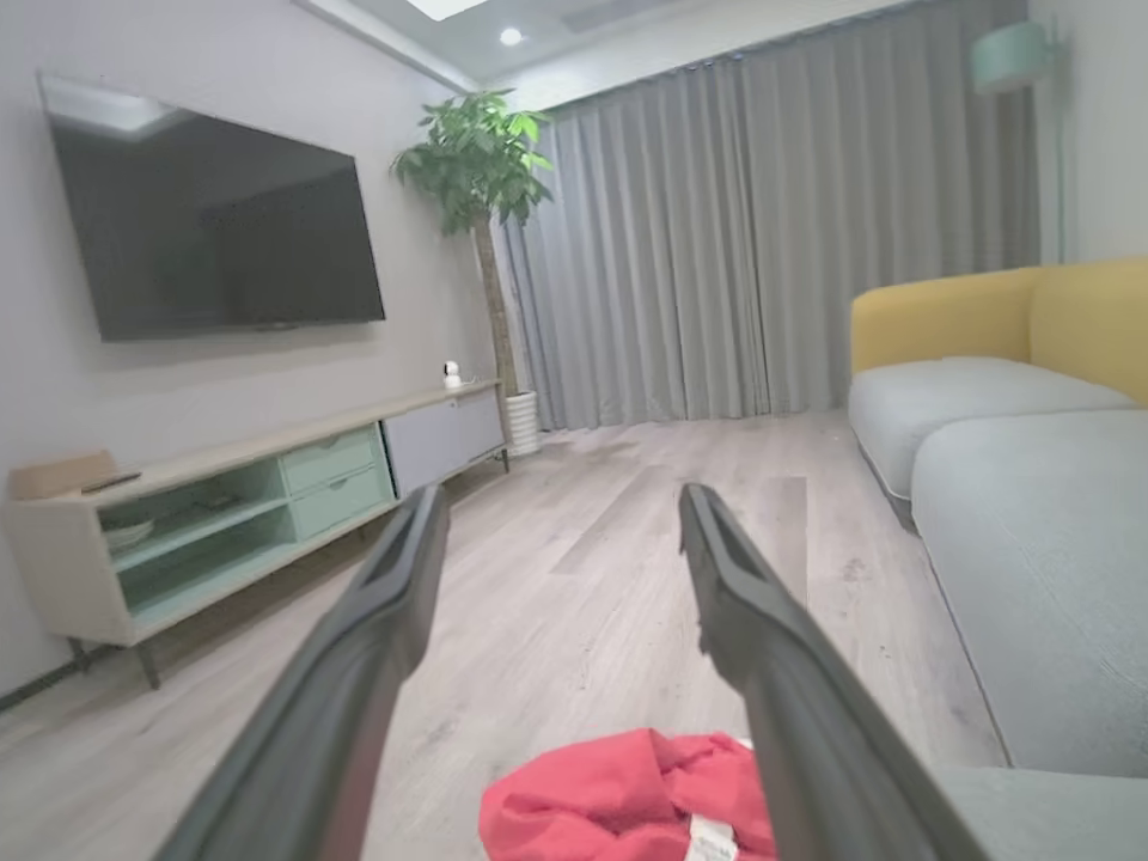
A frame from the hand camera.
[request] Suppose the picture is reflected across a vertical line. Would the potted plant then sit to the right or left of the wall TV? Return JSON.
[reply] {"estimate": "left"}
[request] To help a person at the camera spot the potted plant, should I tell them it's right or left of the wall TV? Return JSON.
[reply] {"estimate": "right"}
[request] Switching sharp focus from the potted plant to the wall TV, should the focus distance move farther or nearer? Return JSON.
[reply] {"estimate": "nearer"}
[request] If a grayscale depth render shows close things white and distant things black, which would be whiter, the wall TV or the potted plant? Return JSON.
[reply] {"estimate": "the wall TV"}
